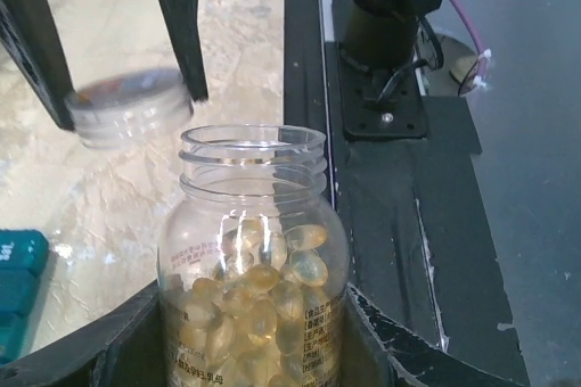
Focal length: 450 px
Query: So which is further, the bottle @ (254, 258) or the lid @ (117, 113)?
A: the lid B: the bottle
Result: A
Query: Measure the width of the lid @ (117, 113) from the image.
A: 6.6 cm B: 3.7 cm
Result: B
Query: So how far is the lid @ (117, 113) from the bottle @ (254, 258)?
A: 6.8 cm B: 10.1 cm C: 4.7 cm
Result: A
